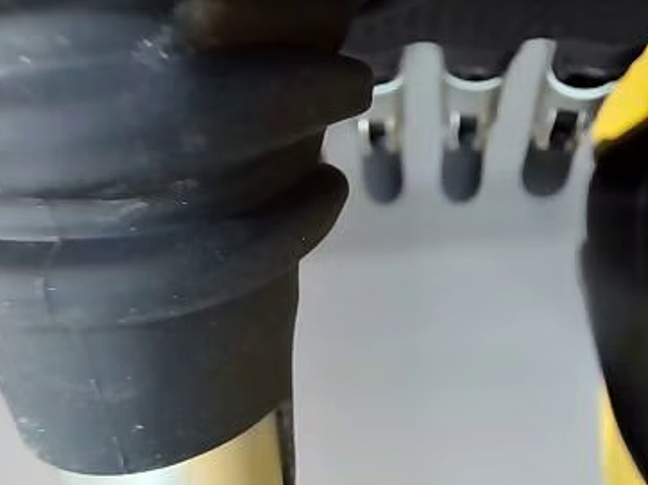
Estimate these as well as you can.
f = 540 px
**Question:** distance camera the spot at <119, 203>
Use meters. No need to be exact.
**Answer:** 0.06 m.

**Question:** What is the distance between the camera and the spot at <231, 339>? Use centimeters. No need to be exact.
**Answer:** 8 cm.

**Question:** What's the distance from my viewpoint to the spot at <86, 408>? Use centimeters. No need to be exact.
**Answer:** 8 cm.

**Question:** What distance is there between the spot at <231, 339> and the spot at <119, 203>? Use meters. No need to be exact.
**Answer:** 0.03 m.

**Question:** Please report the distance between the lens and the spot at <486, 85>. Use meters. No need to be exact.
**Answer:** 0.13 m.

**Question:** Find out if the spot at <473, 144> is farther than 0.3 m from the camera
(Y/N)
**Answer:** N.

